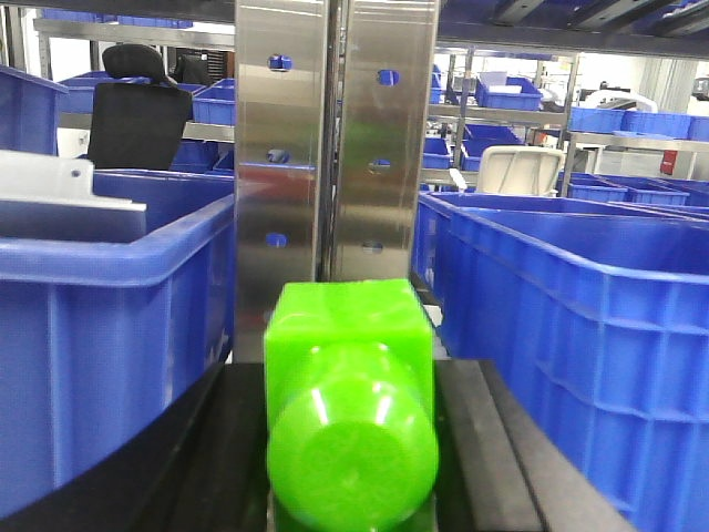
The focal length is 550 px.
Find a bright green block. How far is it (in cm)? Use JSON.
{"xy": [352, 448], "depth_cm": 8.3}
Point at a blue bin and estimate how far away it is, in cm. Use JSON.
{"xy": [112, 327], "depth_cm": 23.9}
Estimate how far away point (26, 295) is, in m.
0.230
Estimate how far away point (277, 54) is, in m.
0.283
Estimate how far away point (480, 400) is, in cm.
9.7
